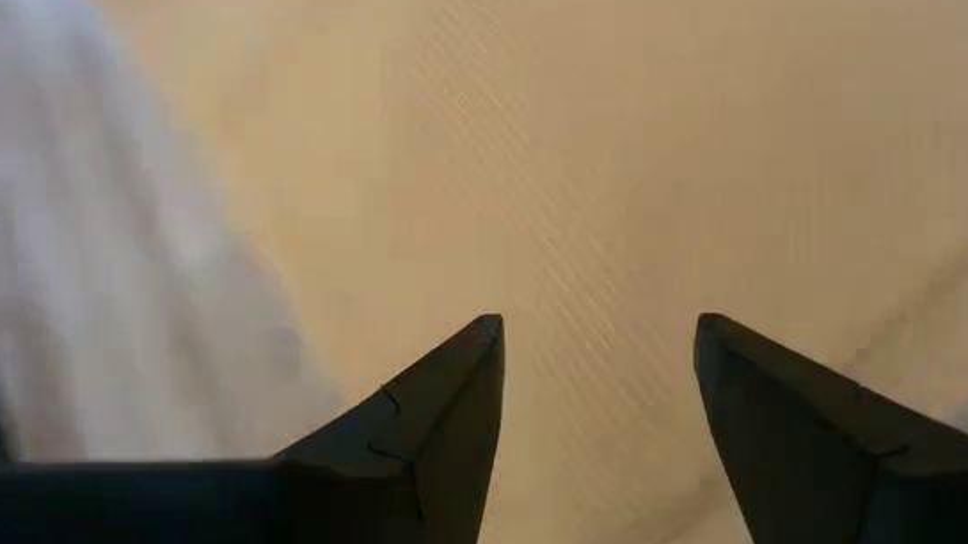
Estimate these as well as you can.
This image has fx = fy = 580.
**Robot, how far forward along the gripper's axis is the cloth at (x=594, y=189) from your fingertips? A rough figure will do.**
Roughly 6 centimeters ahead of the tips.

